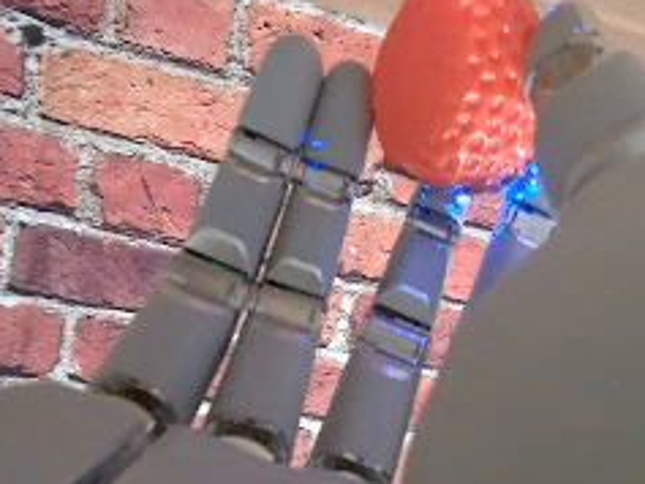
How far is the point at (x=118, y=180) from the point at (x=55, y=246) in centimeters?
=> 7.4 cm
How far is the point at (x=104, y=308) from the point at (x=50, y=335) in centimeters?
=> 5.0 cm
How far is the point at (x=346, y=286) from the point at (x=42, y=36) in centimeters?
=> 30.5 cm
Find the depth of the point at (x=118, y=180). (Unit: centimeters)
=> 54.3 cm
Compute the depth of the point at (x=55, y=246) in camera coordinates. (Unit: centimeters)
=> 54.7 cm
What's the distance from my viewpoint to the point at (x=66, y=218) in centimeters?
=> 54.5 cm
